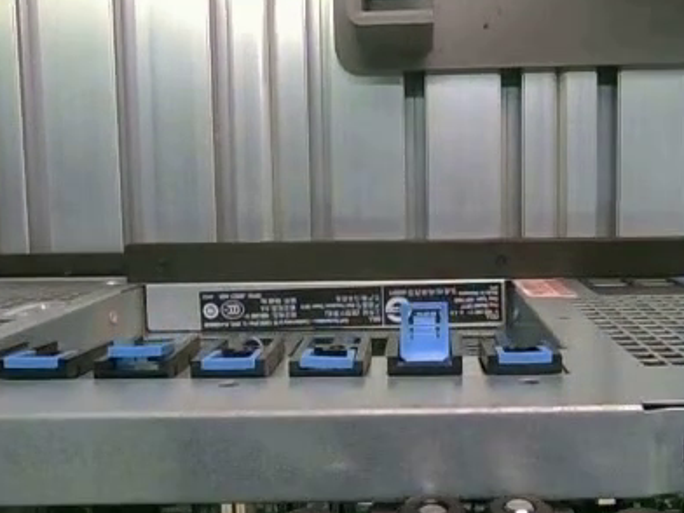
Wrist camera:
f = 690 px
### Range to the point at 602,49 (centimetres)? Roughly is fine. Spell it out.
twenty-six centimetres

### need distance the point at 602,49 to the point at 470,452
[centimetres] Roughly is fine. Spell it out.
twenty centimetres

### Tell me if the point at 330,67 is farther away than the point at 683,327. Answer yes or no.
yes

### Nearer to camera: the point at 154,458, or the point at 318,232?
the point at 154,458

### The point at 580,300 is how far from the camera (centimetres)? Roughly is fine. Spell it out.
twenty-two centimetres

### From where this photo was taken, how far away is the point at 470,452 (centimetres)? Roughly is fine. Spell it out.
twelve centimetres

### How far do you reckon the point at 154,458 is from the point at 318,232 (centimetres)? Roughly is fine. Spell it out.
seventeen centimetres

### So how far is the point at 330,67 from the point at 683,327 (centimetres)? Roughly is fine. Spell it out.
seventeen centimetres

